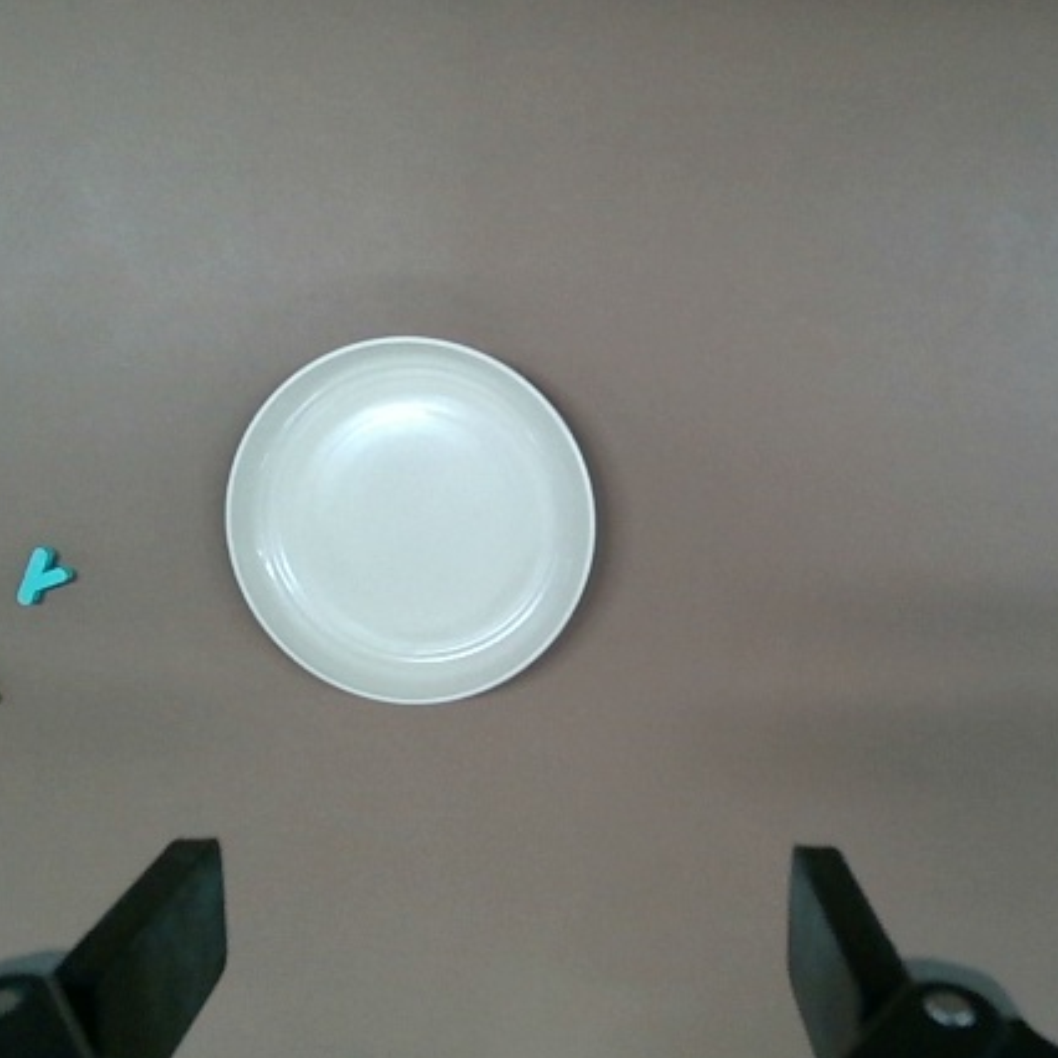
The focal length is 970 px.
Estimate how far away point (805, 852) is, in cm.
14.4
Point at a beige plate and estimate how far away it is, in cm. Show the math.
Location: (411, 519)
Endpoints: (225, 520), (596, 520)
Span in pixels = 596 - 225 = 371 px
Actual span ≈ 19.9 cm
Distance = focal length × actual span / span in pixels = 970 × 19.9 / 371 = 52.0 cm
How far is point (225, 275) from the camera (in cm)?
52.2
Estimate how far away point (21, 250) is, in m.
0.523
